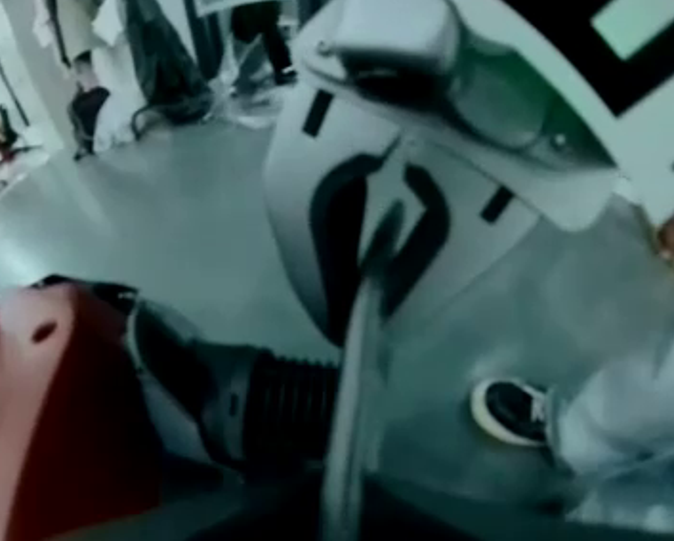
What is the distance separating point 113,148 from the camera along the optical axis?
1356 millimetres

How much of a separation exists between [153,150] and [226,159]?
0.507 metres

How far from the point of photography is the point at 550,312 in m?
0.579

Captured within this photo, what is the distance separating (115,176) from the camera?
1109mm

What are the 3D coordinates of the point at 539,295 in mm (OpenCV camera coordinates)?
(482, 42, 612)

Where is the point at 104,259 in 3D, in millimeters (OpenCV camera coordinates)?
(-696, -63, 732)

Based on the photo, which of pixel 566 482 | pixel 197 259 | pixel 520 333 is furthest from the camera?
pixel 197 259

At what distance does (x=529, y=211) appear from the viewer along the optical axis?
101mm

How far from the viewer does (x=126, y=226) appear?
0.836 meters

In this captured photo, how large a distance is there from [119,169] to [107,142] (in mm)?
390

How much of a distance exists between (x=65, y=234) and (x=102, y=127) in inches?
32.32

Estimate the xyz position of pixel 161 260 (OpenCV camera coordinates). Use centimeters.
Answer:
(-46.9, -4.0, 70.7)

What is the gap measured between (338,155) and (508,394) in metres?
0.476

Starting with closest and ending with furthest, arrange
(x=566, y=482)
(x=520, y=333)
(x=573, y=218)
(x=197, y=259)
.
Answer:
(x=573, y=218) → (x=566, y=482) → (x=520, y=333) → (x=197, y=259)

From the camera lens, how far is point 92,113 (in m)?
1.229

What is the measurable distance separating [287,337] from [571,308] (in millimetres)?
669

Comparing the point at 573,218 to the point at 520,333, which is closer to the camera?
the point at 573,218

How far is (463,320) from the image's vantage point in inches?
22.13

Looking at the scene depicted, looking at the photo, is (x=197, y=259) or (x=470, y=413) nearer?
(x=470, y=413)

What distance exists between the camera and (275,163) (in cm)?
10.9

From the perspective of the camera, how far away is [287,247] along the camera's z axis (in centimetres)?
11.7

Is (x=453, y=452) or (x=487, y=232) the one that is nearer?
(x=487, y=232)

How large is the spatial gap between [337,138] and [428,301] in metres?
0.072
